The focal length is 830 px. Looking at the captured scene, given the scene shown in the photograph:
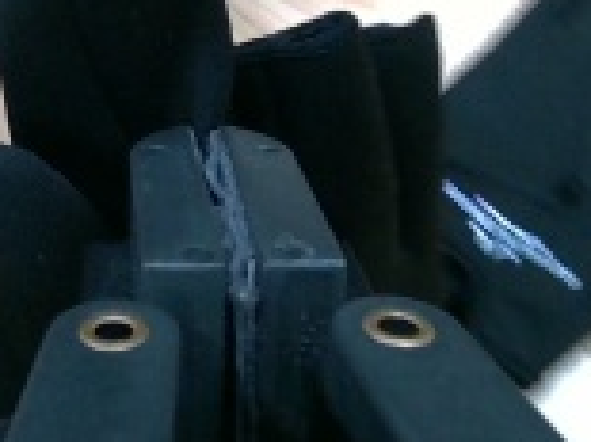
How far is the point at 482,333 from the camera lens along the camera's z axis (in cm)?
28.3

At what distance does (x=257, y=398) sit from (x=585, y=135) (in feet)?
0.864

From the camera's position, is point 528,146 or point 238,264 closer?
point 238,264

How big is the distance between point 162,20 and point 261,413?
0.194 feet

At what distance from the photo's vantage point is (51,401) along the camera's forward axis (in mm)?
62

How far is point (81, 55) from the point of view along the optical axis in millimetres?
108

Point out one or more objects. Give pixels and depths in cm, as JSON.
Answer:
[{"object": "glove", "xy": [108, 43], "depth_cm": 10.9}]

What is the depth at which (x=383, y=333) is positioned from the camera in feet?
0.250

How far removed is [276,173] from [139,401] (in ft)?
0.137

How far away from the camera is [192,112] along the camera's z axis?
0.406 ft

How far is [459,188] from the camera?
0.306 metres

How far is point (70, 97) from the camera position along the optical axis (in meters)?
0.113

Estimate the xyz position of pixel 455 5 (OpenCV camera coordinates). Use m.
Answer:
(0.066, -0.092, 0.363)

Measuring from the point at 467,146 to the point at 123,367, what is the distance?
10.31 inches

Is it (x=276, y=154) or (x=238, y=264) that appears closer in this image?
(x=238, y=264)

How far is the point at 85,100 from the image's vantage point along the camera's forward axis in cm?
11.3

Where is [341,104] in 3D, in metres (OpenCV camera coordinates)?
(0.007, -0.019, 0.135)

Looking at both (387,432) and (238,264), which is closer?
(387,432)
